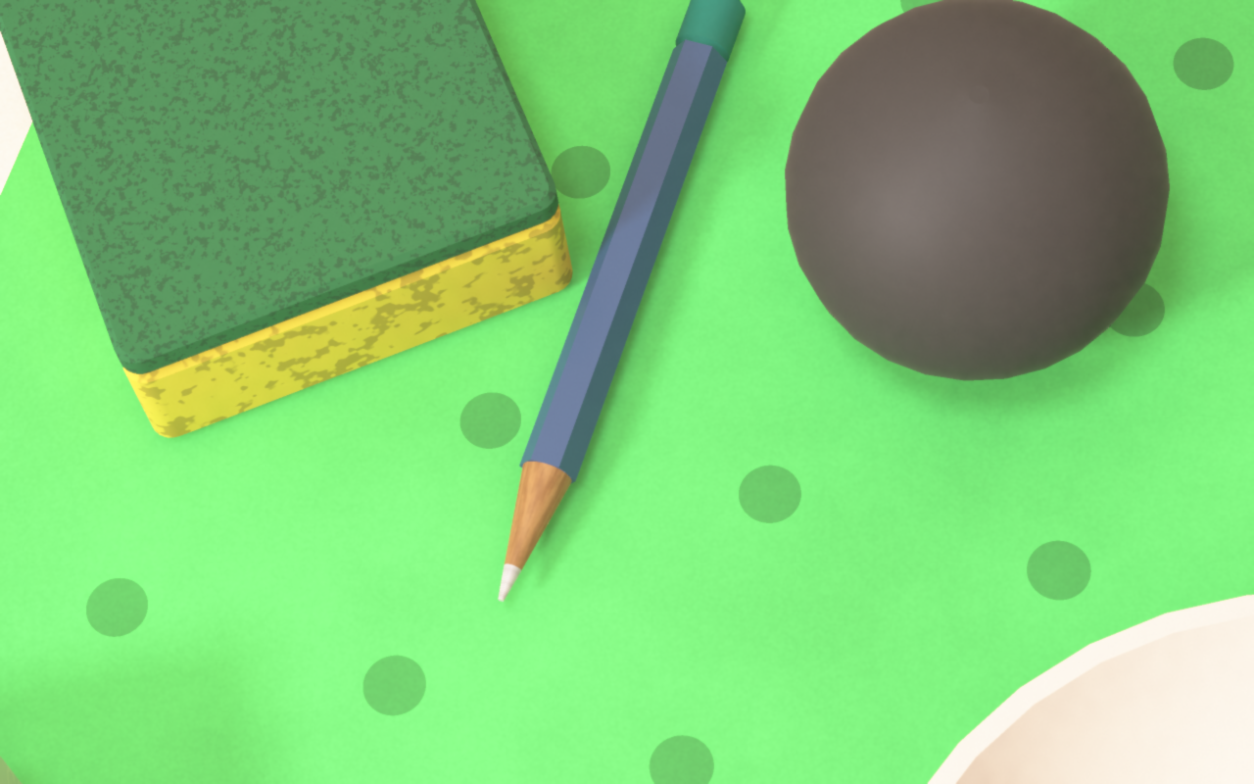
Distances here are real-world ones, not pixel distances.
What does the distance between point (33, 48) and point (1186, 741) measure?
0.20m

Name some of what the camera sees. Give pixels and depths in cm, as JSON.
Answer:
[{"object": "pencil", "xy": [620, 272], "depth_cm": 52.2}]

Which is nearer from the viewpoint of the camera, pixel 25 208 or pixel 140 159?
pixel 140 159

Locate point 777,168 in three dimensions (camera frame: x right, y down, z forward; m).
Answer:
(0.024, -0.036, 0.537)

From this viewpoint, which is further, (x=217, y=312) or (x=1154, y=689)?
(x=217, y=312)

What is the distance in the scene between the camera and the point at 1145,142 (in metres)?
0.48

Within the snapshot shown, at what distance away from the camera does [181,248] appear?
1.657 ft

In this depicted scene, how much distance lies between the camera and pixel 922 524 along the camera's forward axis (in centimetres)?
51.0

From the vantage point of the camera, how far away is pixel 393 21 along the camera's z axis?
51.9 centimetres

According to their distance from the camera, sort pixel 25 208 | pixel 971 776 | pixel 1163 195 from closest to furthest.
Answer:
pixel 971 776
pixel 1163 195
pixel 25 208

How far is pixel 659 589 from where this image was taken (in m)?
0.51

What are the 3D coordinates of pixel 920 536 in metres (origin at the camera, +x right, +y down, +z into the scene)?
(0.044, 0.022, 0.509)

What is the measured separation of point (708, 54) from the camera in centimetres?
53.7

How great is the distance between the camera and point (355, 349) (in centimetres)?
52.0

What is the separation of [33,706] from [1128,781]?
0.537 ft

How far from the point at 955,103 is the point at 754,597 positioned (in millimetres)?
83

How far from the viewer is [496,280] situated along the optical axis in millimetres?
518

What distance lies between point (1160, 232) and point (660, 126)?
0.09 meters
